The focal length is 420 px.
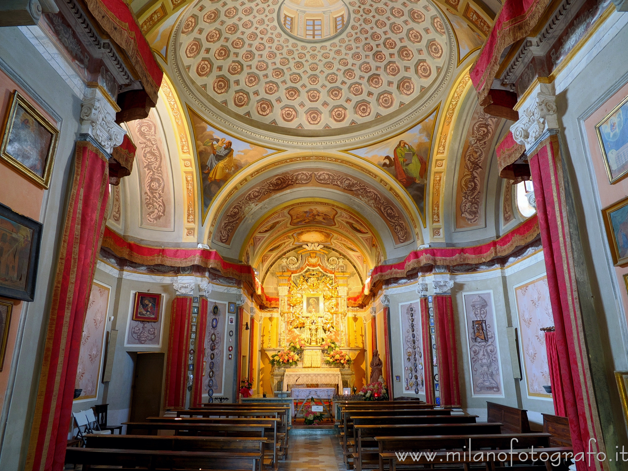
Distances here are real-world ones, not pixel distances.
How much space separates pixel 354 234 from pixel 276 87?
9.58 meters

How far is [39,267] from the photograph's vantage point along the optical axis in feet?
14.4

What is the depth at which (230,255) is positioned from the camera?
16178 mm

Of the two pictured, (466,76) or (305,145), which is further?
(305,145)

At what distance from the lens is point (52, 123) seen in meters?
4.64

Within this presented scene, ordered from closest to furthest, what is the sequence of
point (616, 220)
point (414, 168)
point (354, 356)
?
point (616, 220), point (414, 168), point (354, 356)

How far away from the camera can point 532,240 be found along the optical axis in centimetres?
1037

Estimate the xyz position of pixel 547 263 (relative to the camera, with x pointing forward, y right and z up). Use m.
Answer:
(5.14, 2.89, -0.34)

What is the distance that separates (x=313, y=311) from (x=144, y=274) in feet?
46.3

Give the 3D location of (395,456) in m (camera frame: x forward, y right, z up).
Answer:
(5.44, 1.07, -2.89)

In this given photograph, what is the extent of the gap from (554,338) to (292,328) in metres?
17.7

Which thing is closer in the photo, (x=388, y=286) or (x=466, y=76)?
(x=466, y=76)

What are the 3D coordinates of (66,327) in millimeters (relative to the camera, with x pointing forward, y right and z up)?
(4599, -2728, -1010)

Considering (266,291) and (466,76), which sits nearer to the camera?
(466,76)

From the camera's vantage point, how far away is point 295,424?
14.4m

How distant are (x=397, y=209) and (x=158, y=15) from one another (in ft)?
34.3

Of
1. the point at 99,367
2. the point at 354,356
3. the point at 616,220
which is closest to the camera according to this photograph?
the point at 616,220

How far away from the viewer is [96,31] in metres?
4.98

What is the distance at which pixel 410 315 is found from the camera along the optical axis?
1510 centimetres

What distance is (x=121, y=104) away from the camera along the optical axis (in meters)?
6.32

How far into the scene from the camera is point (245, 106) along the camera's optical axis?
1388 centimetres

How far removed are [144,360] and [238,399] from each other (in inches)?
150

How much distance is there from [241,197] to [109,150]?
9855 millimetres
